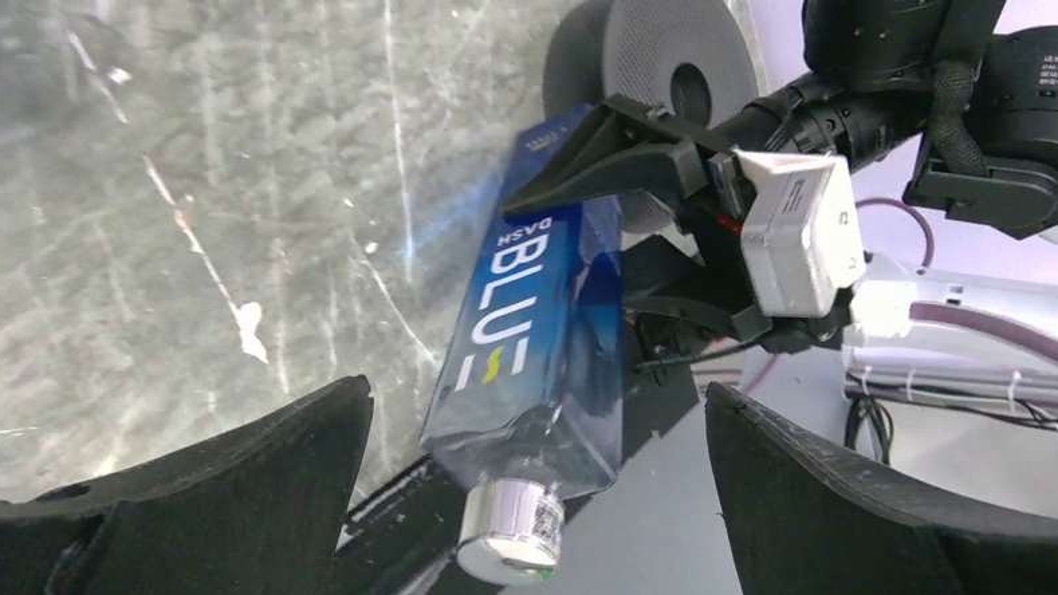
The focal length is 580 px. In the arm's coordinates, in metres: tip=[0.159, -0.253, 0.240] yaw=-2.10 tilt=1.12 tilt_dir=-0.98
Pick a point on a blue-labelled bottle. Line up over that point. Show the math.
Blue-labelled bottle: pixel (520, 436)
Spot straight below the gripper: (273, 369)
Gap right in the image: about 0.029 m
Gap up in the image: about -0.018 m
Image right, in the arm's axes = (cos(yaw), sin(yaw)) = (cos(-2.10), sin(-2.10)) = (-0.505, -0.863)
Image up, in the arm's axes = (-sin(yaw), cos(yaw)) = (0.863, -0.505)
Move = gap right * image right + gap up * image up = 0.029 * (-0.505, -0.863) + (-0.018) * (0.863, -0.505) = (-0.030, -0.016) m
Goal = tip + move = (0.159, -0.253) + (-0.030, -0.016) = (0.129, -0.269) m
Distance to move = sqrt((-0.030)^2 + (-0.016)^2) = 0.034 m
Lined up already (within 0.02 m)? 0.034 >= 0.02, so no
